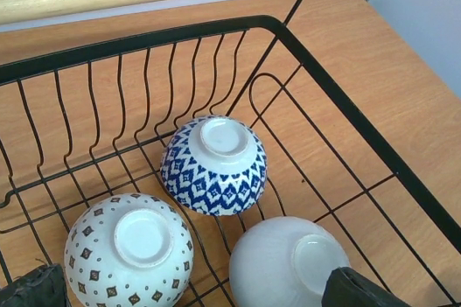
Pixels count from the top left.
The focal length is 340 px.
the plain white bowl at (283, 261) from gripper fingertips ... 0.22 m
claw tip to the blue-and-white bowl at (213, 166) distance ... 0.23 m
